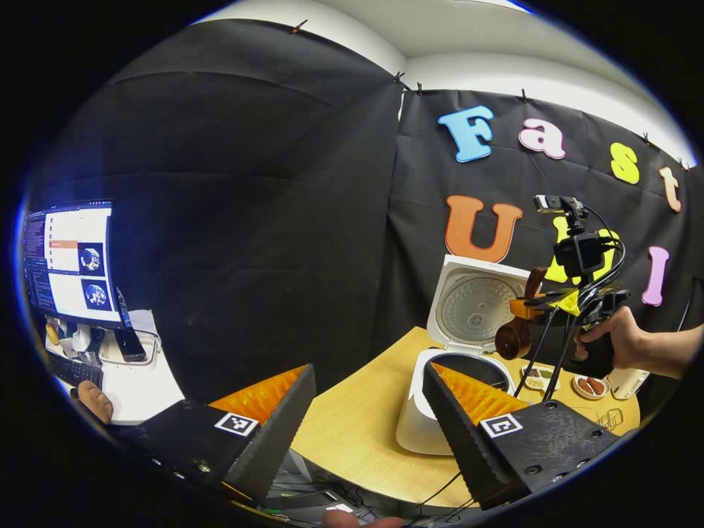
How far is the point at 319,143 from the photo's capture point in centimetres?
69.6

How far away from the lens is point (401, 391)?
47.0 centimetres

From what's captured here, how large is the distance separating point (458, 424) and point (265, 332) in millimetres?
753

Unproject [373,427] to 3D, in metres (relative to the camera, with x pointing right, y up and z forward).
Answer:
(0.030, -0.357, 0.345)

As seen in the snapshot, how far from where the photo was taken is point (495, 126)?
27.61 inches

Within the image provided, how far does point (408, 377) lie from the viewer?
0.531m

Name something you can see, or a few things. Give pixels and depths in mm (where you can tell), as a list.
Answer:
- wooden table (358, 425): 349 mm
- white rice cooker (424, 422): 240 mm
- monitor (68, 264)
- white container (625, 380)
- dark wooden spoon (514, 339)

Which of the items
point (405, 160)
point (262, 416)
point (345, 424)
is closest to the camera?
point (262, 416)

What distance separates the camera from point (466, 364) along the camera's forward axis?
1.460ft

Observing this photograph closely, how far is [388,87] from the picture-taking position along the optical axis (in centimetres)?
80.4

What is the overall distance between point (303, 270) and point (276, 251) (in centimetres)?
12.7

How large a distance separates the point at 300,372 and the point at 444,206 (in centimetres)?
91.5

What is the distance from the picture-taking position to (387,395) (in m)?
0.450

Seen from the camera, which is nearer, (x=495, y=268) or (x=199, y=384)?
(x=495, y=268)

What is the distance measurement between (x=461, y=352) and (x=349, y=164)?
0.779 m

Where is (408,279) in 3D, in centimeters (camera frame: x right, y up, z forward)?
(23.6, -7.6, 96.6)

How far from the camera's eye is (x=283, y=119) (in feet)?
1.932

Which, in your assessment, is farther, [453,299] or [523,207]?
[523,207]
